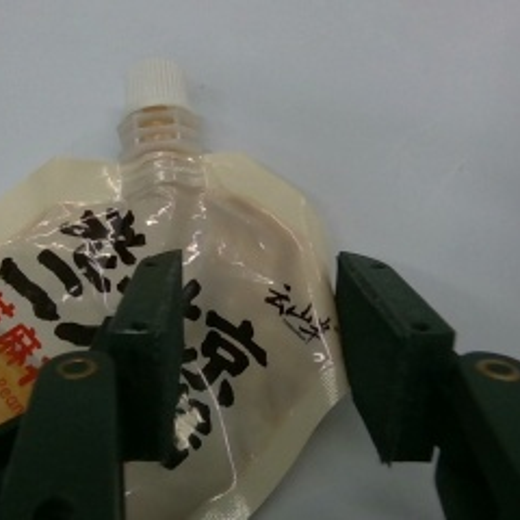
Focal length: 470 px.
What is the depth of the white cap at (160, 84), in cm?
14.6
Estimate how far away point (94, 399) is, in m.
0.061
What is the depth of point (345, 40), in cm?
15.6
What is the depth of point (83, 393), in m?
0.062
